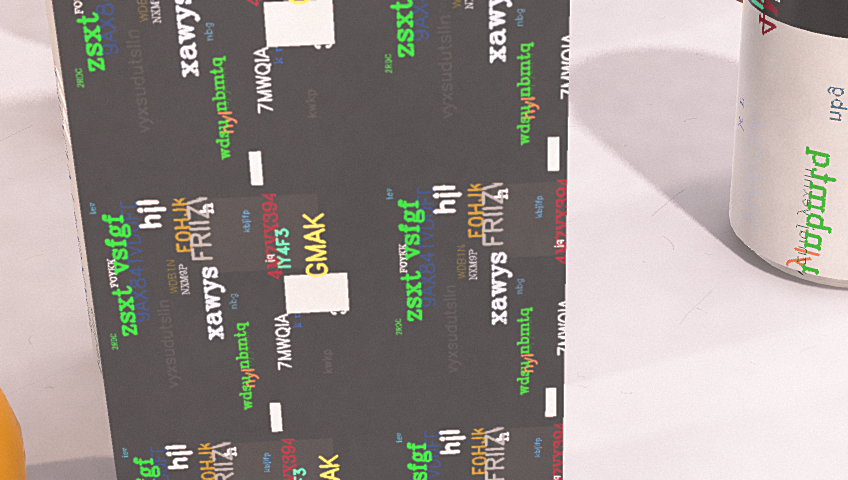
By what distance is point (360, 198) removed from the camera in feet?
1.09

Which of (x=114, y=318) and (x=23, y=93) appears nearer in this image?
(x=114, y=318)

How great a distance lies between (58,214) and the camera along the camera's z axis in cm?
58.3

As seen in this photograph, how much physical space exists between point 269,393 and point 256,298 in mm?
23

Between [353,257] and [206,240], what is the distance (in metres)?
0.03

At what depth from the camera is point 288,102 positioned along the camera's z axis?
0.32 metres

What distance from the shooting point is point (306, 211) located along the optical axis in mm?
334

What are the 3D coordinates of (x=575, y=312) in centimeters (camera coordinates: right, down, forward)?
(4.6, 2.2, 51.6)

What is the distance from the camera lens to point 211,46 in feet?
1.04

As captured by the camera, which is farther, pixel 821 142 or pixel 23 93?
pixel 23 93

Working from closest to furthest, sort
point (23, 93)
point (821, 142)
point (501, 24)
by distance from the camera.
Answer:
point (501, 24) < point (821, 142) < point (23, 93)

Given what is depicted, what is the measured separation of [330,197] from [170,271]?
0.04m

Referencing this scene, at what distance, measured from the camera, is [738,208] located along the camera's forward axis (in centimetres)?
53.9

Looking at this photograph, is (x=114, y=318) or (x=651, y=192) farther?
(x=651, y=192)

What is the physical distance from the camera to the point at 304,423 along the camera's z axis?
0.36m

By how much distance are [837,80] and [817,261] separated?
0.06 meters

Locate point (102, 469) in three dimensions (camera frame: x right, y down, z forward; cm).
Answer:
(-8.5, 6.1, 45.1)

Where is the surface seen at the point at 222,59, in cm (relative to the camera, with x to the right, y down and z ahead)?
(-3.7, -3.4, 31.8)

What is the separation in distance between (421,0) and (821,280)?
248 mm

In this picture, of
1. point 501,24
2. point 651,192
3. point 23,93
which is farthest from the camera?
point 23,93

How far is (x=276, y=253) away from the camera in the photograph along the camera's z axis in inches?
13.31

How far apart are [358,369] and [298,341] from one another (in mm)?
14

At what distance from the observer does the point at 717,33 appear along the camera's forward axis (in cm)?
71.3
